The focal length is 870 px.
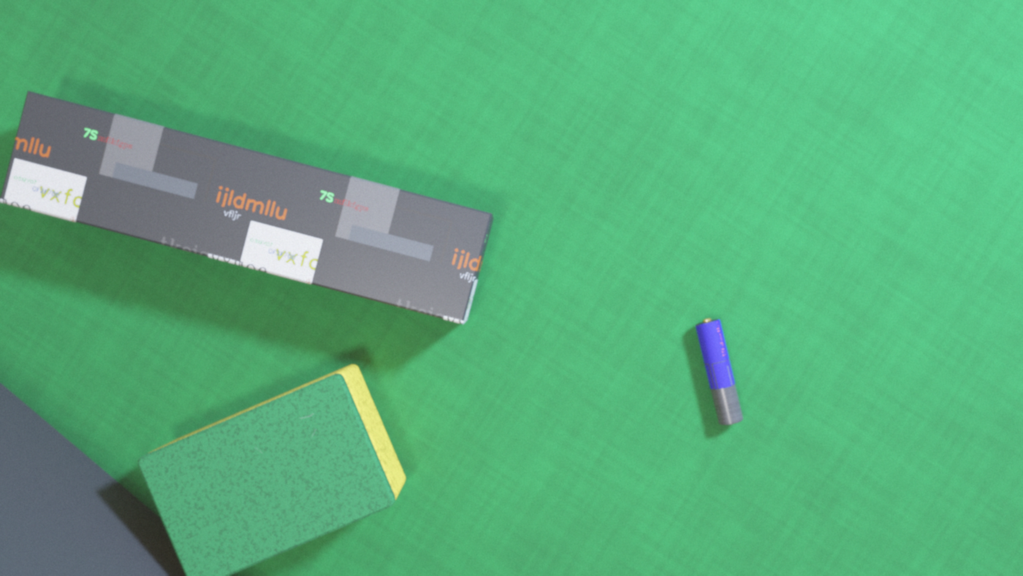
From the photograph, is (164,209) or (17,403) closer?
(164,209)

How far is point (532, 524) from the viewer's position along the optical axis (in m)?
0.377

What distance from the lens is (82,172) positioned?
340 millimetres

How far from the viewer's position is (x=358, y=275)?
0.341 metres

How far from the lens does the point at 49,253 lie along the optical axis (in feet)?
1.231

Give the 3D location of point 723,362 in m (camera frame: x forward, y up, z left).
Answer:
(0.366, -0.031, -0.089)

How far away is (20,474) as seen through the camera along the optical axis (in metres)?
0.331

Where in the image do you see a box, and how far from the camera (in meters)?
(246,207), 0.341 meters

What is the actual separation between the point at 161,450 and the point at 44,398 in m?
0.078

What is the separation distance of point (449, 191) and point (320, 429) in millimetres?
114

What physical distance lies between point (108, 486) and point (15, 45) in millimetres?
193

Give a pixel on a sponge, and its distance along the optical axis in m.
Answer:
(274, 475), 0.337 m

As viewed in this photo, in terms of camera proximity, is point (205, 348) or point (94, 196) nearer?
point (94, 196)

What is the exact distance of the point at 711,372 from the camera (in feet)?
1.206

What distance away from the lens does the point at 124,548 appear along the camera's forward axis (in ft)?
1.111

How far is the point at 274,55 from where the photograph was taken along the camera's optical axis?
37.4cm

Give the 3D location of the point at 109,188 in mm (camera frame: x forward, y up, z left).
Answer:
(340, 39, 157)

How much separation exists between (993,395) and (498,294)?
218 millimetres
